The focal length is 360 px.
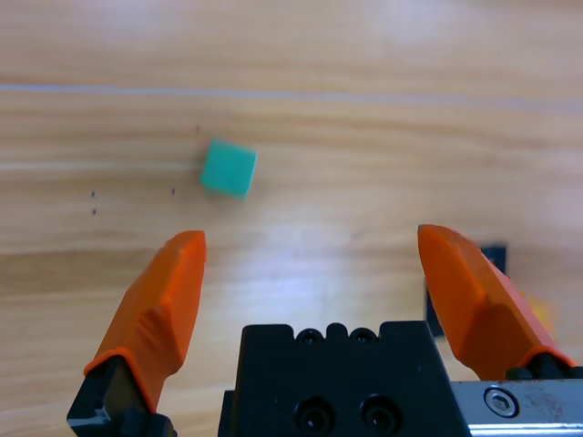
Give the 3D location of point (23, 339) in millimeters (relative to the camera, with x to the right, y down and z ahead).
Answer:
(-239, 105, 316)

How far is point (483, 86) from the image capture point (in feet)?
1.260

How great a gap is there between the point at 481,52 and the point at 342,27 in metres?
0.157

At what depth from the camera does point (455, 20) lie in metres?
0.373

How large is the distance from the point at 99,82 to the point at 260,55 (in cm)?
14.7

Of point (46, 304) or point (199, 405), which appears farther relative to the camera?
point (199, 405)

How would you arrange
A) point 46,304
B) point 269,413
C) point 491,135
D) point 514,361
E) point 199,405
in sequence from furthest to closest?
point 491,135 > point 199,405 > point 46,304 > point 514,361 > point 269,413

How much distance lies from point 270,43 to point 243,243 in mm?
194

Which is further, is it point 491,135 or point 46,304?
point 491,135

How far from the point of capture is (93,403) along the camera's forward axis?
7.0cm

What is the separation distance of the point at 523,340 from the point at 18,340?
1.262 ft

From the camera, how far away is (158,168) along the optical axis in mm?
329

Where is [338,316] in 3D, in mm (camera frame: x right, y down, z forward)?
(49, 98, 370)

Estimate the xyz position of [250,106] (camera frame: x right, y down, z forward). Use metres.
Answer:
(-0.038, -0.109, 0.341)

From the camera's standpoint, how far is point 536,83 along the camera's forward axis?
39.5 centimetres

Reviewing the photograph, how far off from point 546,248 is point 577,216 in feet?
0.184

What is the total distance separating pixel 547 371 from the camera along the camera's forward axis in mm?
78

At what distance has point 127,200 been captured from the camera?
326 millimetres

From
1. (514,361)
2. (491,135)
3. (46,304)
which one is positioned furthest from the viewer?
(491,135)

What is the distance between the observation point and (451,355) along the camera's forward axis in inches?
15.13

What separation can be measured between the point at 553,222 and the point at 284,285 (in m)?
0.321

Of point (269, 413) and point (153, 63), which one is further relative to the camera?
point (153, 63)

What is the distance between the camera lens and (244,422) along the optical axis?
0.063m
